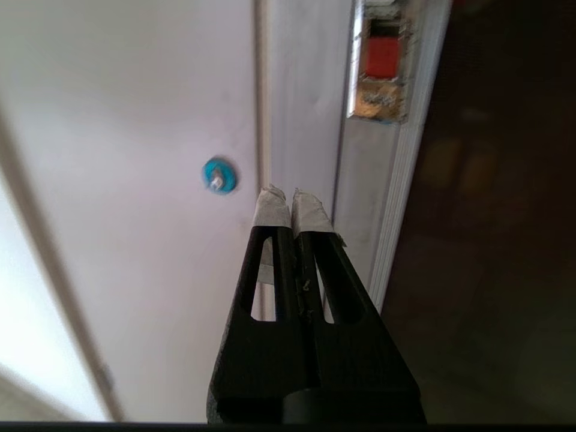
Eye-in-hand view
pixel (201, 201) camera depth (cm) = 55.0
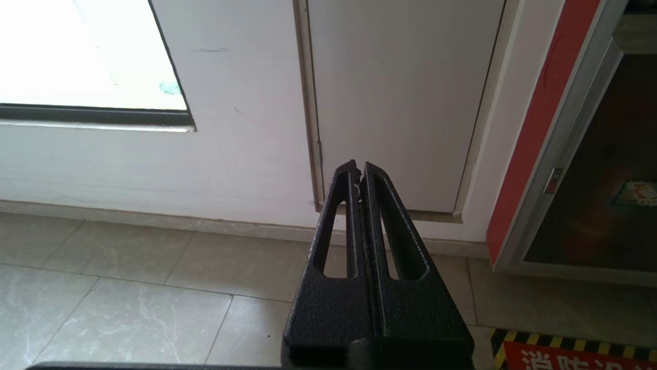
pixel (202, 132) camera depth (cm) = 122.9
